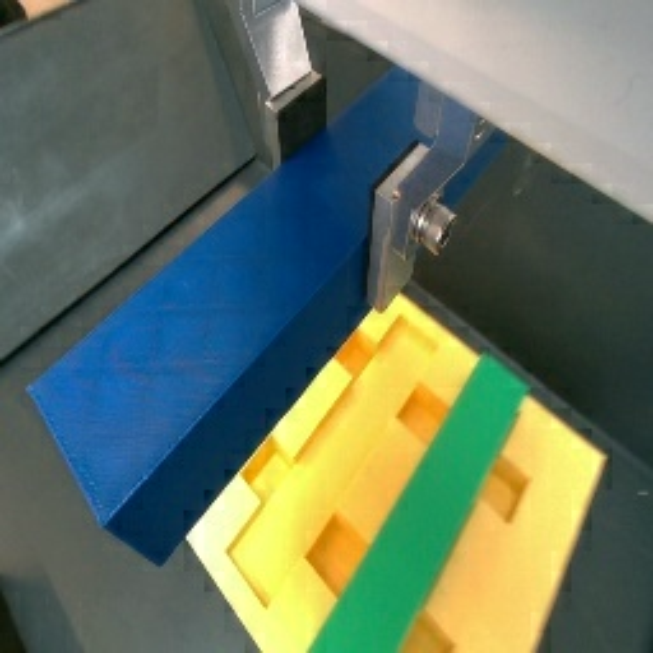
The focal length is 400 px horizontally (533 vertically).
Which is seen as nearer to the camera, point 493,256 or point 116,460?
point 116,460

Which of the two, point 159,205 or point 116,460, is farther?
point 159,205

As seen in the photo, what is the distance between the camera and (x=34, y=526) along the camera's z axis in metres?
0.33

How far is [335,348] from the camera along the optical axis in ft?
0.45

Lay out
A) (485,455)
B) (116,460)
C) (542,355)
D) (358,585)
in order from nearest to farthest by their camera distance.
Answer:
1. (116,460)
2. (358,585)
3. (485,455)
4. (542,355)

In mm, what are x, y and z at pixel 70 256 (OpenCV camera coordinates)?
(-269, -57, 426)

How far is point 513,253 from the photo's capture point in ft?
1.12

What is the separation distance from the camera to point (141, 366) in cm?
10.6

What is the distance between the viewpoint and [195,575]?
12.03 inches

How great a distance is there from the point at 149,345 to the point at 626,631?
1.166ft

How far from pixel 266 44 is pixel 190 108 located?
1.348 ft

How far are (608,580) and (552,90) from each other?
34.5 cm

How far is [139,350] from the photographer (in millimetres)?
108

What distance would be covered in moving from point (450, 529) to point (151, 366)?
0.20 meters

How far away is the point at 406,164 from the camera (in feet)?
0.38

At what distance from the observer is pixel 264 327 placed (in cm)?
11.0

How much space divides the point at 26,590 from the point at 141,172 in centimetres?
33.1

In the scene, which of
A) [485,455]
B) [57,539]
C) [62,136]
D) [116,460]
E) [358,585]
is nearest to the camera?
[116,460]

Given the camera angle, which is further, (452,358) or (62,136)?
(62,136)

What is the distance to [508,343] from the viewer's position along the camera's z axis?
38.2 centimetres

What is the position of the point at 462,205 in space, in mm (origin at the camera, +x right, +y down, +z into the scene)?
(131, -82, 361)

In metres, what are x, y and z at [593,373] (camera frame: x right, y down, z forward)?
(0.233, 0.030, 0.335)

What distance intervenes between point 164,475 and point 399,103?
13.1 centimetres
